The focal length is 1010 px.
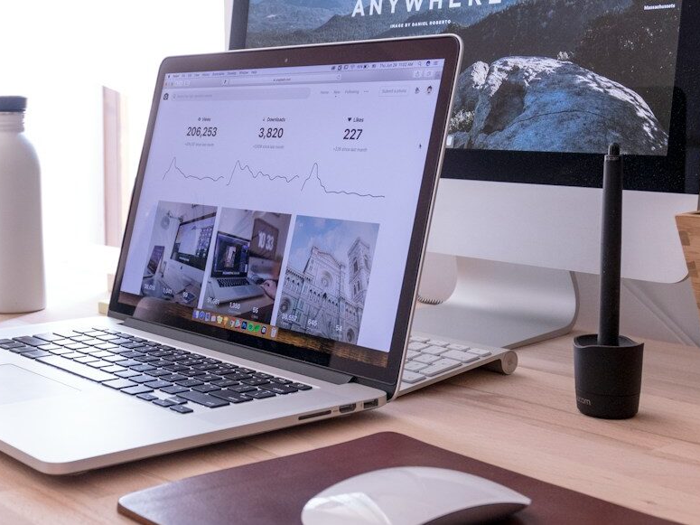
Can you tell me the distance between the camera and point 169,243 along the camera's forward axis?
0.94 meters

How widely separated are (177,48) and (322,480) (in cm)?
137

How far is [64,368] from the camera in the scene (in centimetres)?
77

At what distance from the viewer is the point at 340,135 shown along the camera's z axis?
0.84m

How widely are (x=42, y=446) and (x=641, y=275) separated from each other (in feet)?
1.78

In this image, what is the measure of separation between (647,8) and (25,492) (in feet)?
2.16

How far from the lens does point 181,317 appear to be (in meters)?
0.91

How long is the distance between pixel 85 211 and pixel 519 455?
89.6 inches

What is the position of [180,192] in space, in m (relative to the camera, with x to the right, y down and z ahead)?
(-0.16, -0.07, 0.95)

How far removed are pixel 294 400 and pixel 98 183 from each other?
218cm

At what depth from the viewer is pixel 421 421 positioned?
727 mm

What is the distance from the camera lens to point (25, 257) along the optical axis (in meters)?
1.08

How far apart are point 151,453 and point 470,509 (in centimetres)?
20

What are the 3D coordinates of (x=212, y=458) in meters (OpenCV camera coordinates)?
(-0.08, 0.12, 0.61)

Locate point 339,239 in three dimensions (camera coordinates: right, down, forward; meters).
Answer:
(-0.01, -0.02, 0.81)

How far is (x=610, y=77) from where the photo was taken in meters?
0.92

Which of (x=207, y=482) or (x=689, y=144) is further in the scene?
(x=689, y=144)

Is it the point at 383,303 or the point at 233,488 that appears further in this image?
the point at 383,303

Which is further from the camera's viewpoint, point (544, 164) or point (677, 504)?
point (544, 164)

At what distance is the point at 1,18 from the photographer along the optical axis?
8.77 feet

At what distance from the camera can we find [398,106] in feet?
2.64

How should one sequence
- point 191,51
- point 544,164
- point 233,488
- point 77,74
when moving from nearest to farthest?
point 233,488
point 544,164
point 191,51
point 77,74

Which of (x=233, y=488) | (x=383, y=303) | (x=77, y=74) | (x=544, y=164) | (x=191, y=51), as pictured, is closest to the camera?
(x=233, y=488)
